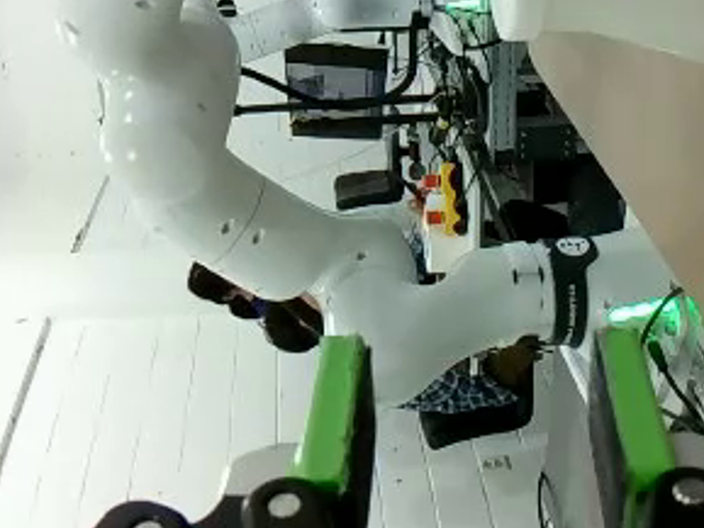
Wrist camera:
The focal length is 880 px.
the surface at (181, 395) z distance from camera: 344 centimeters
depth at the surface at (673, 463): 11 centimeters
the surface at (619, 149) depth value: 73 centimeters
